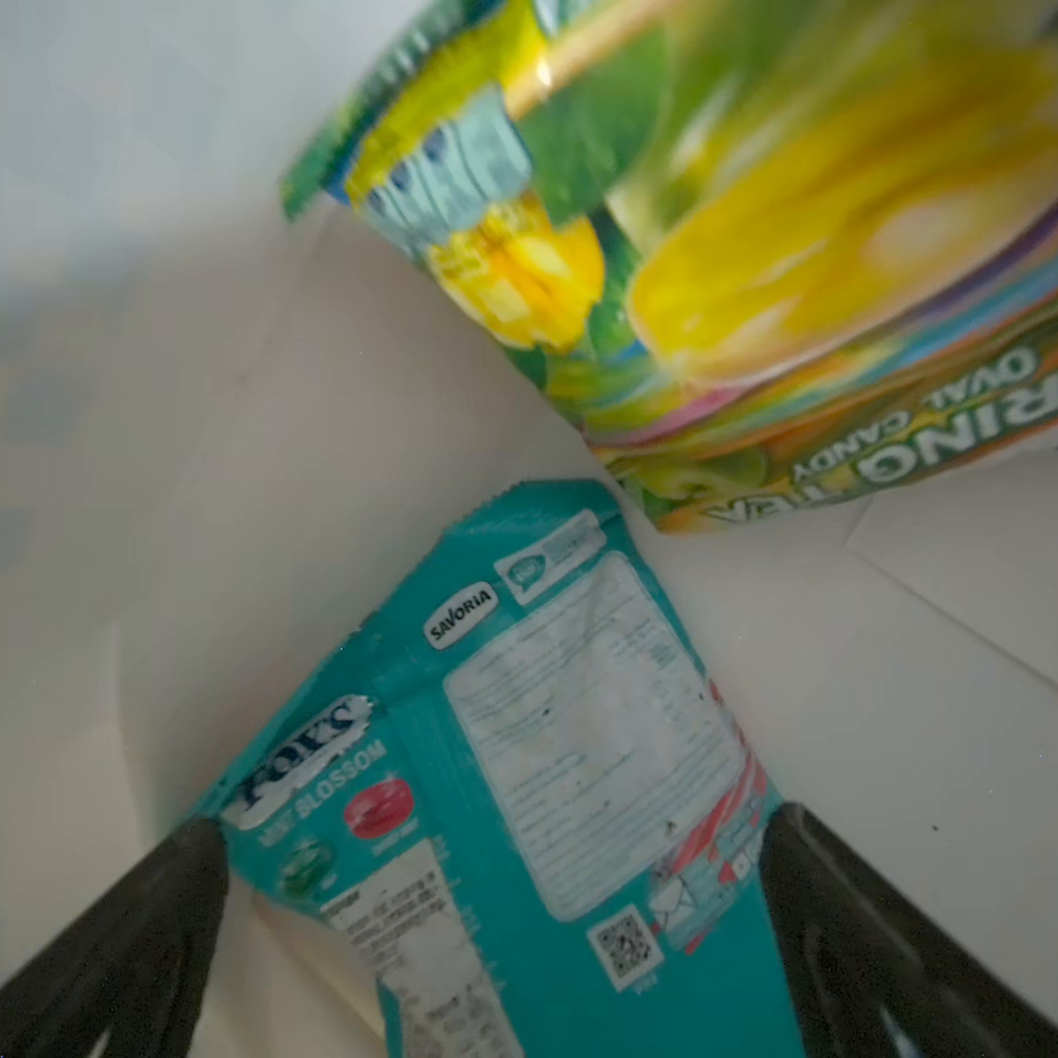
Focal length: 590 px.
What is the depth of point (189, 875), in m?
0.082
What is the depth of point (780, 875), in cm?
9.3
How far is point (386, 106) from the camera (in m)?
0.080
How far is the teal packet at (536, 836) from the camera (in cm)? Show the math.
Actual size ≈ 10.4 cm
Endpoints: (349, 940), (736, 727)
Size in the image = √((736 - 349)² + (940 - 727)²) = 442 px
Distance = focal length · actual size / size in the image = 590 · 10.4 / 442 = 13.9 cm
